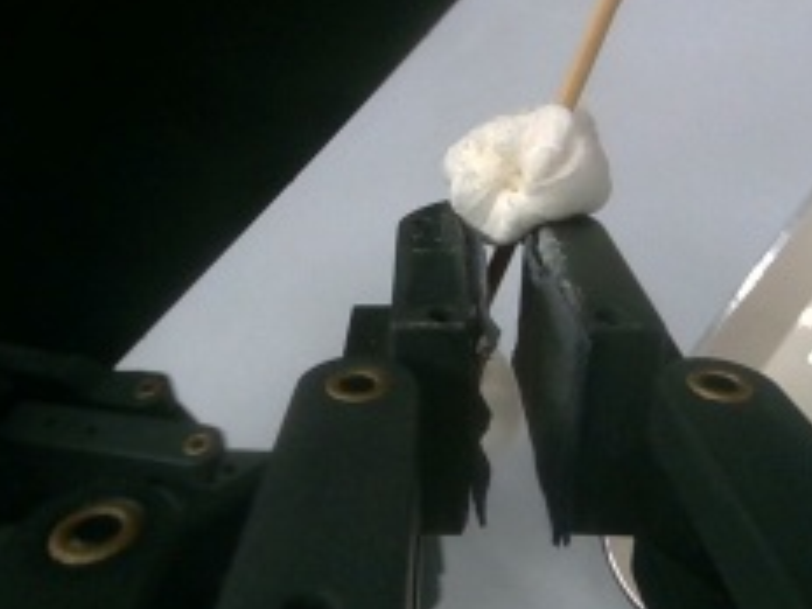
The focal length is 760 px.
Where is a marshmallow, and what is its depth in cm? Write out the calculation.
Location: (526, 166)
Endpoints: (454, 199), (601, 144)
Apparent size = √((601 - 454)² + (199 - 144)²) = 157 px
Physical size ≈ 2.2 cm
Depth = focal length × physical size / apparent size = 760 × 2.2 / 157 = 10.6 cm
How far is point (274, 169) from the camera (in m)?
1.047
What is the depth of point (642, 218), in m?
0.268
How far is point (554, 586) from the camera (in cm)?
20.0
